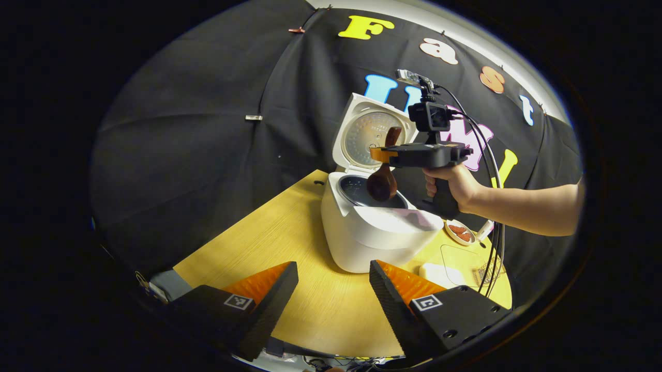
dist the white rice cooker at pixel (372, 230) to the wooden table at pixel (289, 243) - 22.8 cm
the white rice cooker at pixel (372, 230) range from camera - 24.4 cm
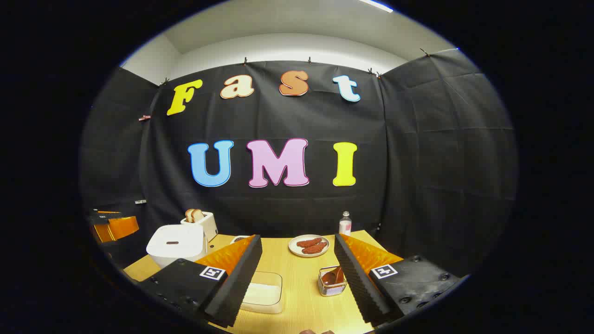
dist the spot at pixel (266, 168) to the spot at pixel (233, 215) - 40.8 cm
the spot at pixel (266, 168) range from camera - 84.5 cm
